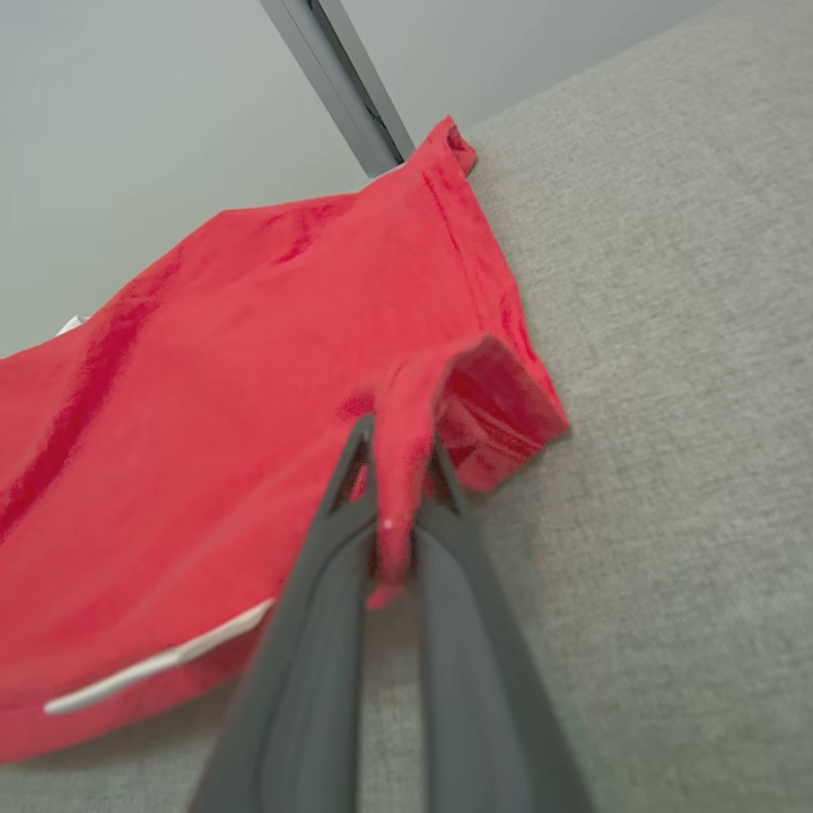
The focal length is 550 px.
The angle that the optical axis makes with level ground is 44 deg.
